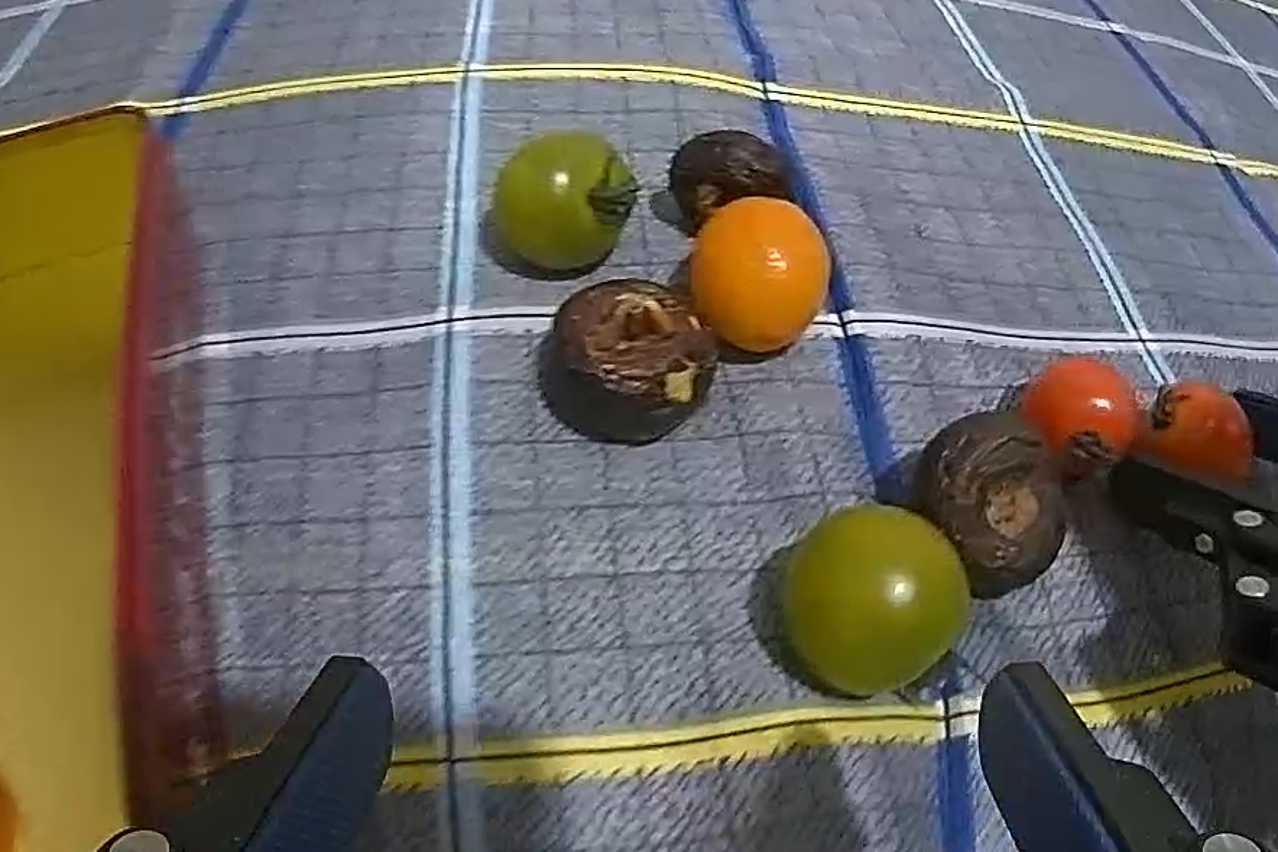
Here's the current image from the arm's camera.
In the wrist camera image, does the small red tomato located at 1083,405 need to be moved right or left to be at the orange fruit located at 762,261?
left
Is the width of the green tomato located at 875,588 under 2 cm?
No.
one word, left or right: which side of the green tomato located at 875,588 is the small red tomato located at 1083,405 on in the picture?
right
